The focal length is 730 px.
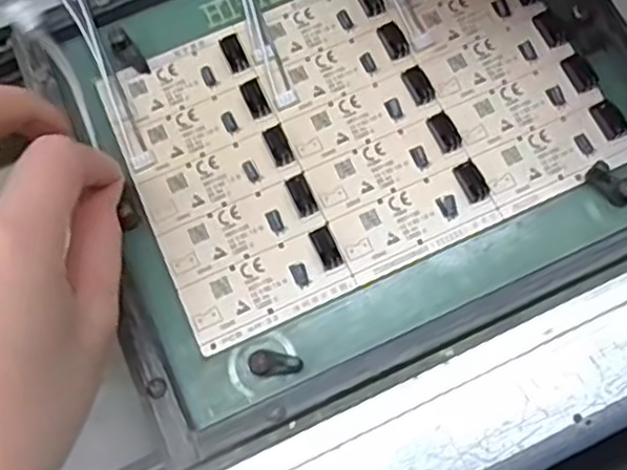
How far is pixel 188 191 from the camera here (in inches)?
11.95

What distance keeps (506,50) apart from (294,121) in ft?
0.323

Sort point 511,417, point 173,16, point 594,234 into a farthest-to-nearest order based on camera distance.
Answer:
point 173,16 → point 594,234 → point 511,417

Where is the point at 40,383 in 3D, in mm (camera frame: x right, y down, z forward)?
(-81, 44, 223)

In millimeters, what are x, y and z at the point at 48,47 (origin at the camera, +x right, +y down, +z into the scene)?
(-111, -79, 308)

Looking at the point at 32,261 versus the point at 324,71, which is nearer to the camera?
the point at 32,261

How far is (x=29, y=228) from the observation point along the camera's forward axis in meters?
0.220

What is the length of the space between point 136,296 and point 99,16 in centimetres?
12.6

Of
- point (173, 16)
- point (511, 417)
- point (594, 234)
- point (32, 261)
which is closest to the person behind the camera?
point (32, 261)

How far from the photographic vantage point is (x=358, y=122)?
1.010ft

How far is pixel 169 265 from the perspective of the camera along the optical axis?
0.969 ft

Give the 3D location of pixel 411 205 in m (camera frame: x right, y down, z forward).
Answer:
(0.040, -0.012, 0.296)

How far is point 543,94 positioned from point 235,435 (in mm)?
187

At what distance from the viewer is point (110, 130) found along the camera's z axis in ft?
1.030

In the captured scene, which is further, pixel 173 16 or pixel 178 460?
pixel 173 16

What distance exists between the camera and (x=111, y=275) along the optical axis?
25.9cm

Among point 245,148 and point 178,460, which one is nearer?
point 178,460

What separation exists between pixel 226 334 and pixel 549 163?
0.150 metres

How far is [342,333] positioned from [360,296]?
0.052 ft

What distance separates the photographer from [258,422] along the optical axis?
26.8 cm

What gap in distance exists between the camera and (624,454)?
0.990 metres

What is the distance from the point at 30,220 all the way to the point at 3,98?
0.046 meters

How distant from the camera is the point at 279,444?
0.274m
